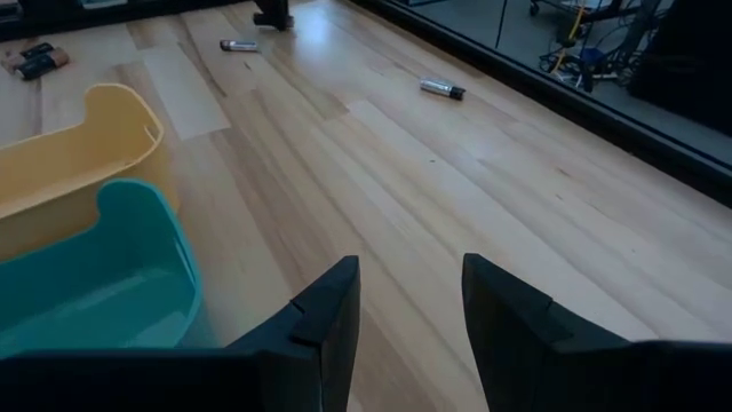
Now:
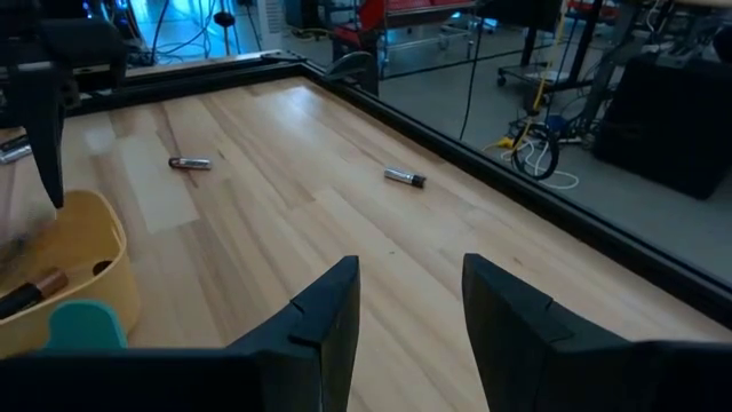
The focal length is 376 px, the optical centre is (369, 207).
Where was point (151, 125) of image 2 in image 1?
[172, 36]
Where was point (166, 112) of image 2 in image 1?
[186, 24]
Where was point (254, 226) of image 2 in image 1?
[287, 134]
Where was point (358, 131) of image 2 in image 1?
[390, 43]
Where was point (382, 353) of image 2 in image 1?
[425, 253]
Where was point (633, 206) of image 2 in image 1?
hidden
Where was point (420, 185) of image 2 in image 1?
[458, 98]
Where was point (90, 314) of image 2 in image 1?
[137, 196]
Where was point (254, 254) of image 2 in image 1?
[289, 160]
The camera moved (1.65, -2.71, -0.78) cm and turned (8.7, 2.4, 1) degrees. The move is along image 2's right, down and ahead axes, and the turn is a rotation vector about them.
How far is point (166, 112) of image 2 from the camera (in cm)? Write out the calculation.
In image 1: (186, 24)
Lens distortion: small
With the camera's turn undone = (186, 24) rotated by (-8.7, -2.4, -1) degrees = (175, 90)
Parallax in y = 90 - 112 = -22 px
Pixels from centre = 90 - 207 = -117 px
Depth = (focal length * move down - pixels from centre * move ahead) / parallax = (376 * (-2.71) - (-117) * (-0.78)) / (-22) = (-1018.96 - 91.26) / (-22) = -1110.22 / (-22) = 50.5 cm
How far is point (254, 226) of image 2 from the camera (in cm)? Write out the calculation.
In image 1: (287, 134)
Lens distortion: small
With the camera's turn undone = (287, 134) rotated by (-8.7, -2.4, -1) degrees = (271, 193)
Parallax in y = 193 - 226 = -33 px
Pixels from centre = 193 - 207 = -14 px
Depth = (focal length * move down - pixels from centre * move ahead) / parallax = (376 * (-2.71) - (-14) * (-0.78)) / (-33) = (-1018.96 - 10.92) / (-33) = -1029.88 / (-33) = 31.2 cm
